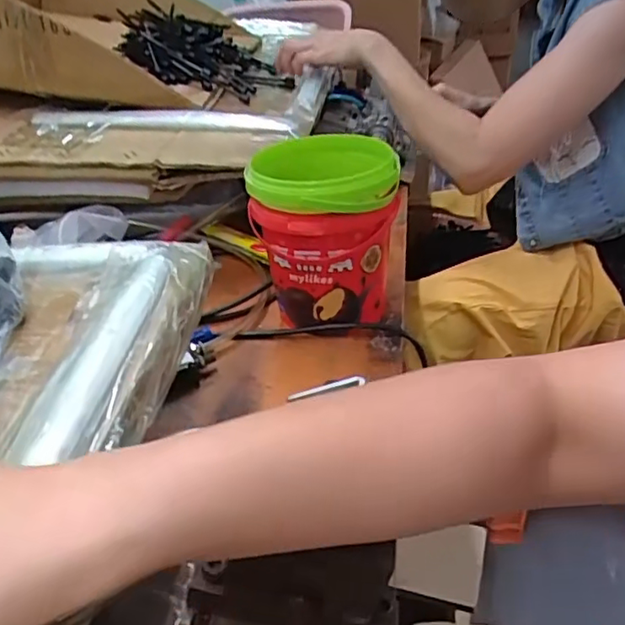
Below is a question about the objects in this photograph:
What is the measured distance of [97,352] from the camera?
1.068ft

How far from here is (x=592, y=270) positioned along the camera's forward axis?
81.3 centimetres

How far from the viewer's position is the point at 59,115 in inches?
30.10

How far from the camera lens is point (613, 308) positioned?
2.733 feet

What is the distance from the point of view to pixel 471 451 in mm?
243

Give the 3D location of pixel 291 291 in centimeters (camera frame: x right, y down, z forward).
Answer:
(-2.0, -2.0, 56.7)

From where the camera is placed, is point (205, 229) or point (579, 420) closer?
point (579, 420)

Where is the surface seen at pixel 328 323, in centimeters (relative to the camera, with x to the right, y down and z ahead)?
(1.5, 1.1, 56.7)

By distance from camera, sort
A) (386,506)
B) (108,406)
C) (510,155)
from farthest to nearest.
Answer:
(510,155) → (108,406) → (386,506)

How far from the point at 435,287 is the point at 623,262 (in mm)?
285

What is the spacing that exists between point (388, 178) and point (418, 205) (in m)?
0.758

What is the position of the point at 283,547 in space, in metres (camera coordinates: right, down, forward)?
(-0.011, 0.087, 0.225)

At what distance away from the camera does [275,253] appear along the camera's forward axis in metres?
0.546

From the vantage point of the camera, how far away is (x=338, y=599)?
0.290 meters

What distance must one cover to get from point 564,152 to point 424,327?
29.8cm

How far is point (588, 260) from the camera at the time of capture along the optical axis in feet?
2.664

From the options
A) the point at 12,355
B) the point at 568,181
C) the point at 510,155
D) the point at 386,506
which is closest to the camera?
the point at 386,506

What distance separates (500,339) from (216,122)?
1.457ft

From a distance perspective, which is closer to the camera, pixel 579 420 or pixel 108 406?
pixel 579 420

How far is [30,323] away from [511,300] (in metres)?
0.581

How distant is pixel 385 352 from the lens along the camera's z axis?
0.548m

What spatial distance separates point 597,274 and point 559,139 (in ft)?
0.617
